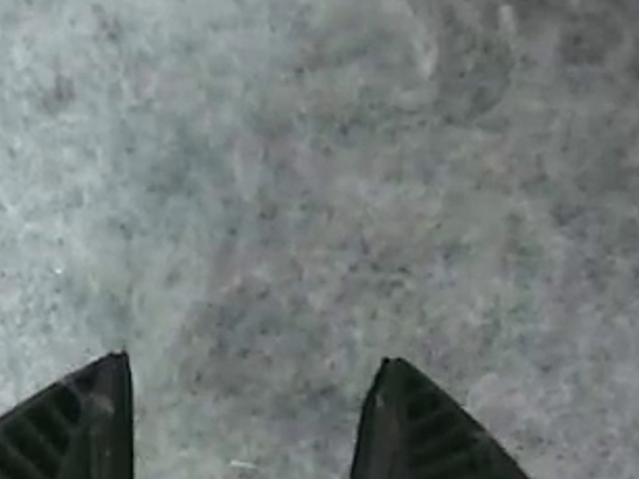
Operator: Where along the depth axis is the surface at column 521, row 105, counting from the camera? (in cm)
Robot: 13.2 centimetres
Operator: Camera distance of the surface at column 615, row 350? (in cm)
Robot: 13.9 centimetres
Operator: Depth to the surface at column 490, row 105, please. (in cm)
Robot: 13.1 centimetres
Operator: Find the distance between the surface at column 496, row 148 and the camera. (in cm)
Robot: 13.2 centimetres
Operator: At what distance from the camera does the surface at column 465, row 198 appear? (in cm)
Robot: 13.3 centimetres
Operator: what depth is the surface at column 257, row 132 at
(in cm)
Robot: 12.8 centimetres
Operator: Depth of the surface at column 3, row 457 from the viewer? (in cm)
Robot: 10.3 centimetres
